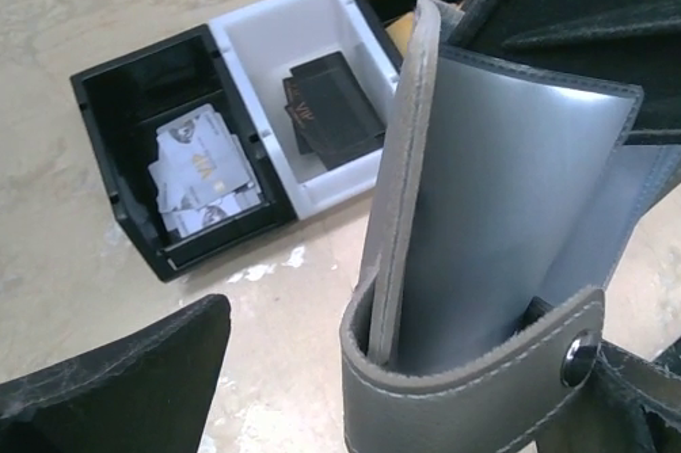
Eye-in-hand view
Would lining up on the bin tray located at (267,26) mean heading right? Return a boolean.
Answer: false
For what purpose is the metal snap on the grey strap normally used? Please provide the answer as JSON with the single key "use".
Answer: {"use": "fastening the strap closed"}
Robot, is the grey card holder located at (493,202) under 3.1 in from your finger tips? Return a boolean.
Answer: true
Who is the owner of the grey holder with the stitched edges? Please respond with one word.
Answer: Unknown
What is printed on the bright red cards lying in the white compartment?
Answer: The cards in the white compartment are black, not red.
How much more forward travel do the fingers need to be level with the bin tray located at (267,26), in inches? Number only.
Answer: 14.1
